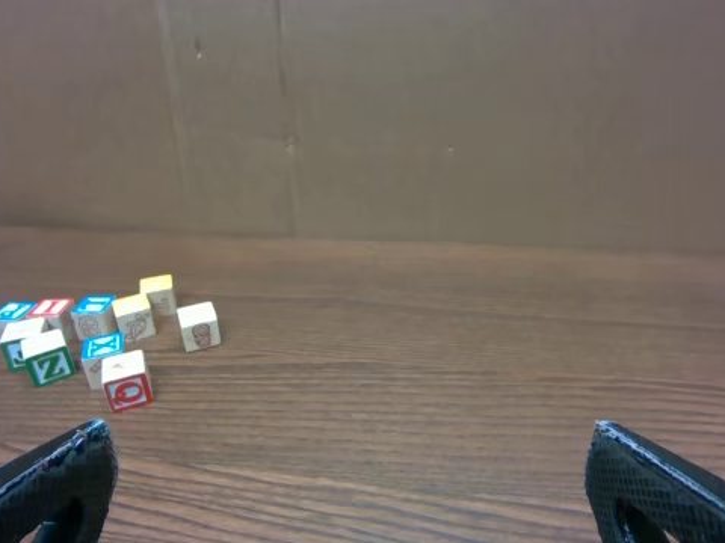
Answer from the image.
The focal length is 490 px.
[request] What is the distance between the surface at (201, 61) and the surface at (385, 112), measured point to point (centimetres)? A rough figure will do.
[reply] 22 centimetres or so.
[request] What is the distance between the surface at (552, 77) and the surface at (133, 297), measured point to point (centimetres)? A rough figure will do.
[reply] 48 centimetres or so.
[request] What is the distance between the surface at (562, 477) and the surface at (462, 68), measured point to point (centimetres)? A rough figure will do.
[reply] 42 centimetres or so.
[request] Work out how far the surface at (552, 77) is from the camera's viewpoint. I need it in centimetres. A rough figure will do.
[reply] The depth is 53 centimetres.
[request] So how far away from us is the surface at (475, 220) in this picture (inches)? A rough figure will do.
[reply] Roughly 24 inches from the viewpoint.
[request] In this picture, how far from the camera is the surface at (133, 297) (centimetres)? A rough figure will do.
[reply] That's 45 centimetres.
